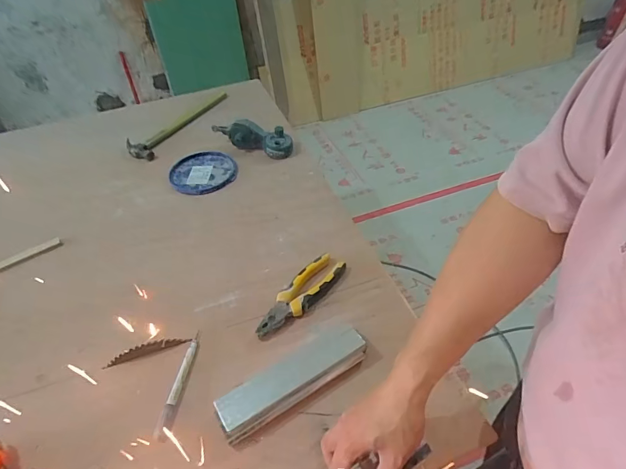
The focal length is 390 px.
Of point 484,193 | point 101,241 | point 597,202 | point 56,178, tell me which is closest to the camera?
point 597,202

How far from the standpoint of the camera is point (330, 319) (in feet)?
2.056

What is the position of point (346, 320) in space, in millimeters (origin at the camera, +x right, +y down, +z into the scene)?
(53, 137, 626)

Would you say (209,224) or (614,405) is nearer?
(614,405)

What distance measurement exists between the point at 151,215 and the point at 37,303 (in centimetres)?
25.5

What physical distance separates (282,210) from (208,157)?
0.872 ft

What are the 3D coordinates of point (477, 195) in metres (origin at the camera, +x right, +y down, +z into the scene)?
(0.813, -0.193, 1.943)

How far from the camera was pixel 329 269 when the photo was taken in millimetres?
698

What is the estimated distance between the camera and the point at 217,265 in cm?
71.9

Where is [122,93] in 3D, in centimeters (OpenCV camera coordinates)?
(-97.6, -72.3, 201.2)

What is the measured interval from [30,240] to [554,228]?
87.5 centimetres

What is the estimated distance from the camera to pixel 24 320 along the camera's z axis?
2.134 ft

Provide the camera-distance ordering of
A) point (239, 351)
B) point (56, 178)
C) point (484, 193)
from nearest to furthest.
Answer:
point (239, 351)
point (56, 178)
point (484, 193)

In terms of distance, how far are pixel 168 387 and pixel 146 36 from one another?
1.795 meters

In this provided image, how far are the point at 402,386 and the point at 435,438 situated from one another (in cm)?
16.9

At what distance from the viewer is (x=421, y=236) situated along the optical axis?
1.762 meters

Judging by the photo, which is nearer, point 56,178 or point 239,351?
point 239,351

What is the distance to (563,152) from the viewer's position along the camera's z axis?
313 millimetres

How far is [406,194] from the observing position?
6.508 feet

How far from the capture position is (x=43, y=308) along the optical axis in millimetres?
668

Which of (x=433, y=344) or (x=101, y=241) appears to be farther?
(x=101, y=241)

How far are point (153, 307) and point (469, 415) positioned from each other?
503 mm

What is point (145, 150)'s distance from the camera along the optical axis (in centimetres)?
96.7
